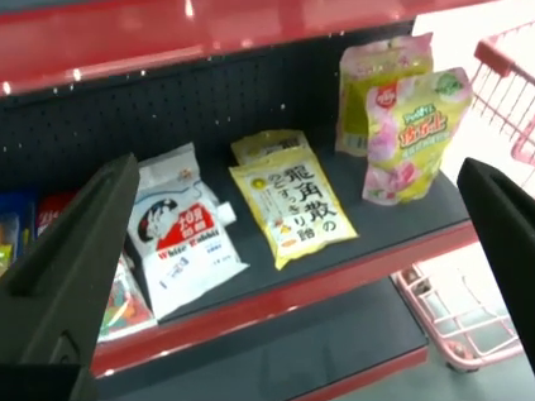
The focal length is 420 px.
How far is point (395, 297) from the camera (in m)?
0.960
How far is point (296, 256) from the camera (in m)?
0.573
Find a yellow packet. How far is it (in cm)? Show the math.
Pixel: (283, 184)
Endpoints: (256, 220), (329, 185)
Apparent span = sqrt((329 - 256)**2 + (220 - 185)**2) = 81 px
True span ~ 12.8 cm
Depth = focal length * true span / apparent span = 420 * 12.8 / 81 = 66.4 cm
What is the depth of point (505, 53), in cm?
56.7
